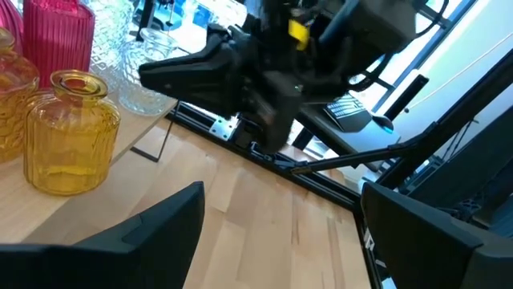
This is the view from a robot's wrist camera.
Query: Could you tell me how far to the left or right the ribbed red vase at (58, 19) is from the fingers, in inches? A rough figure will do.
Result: Looks like 7 in left.
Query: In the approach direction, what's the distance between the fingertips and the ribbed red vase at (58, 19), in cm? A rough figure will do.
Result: Roughly 15 cm.
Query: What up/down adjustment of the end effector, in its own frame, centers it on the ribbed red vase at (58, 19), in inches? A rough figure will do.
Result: Move the gripper 3 in up.
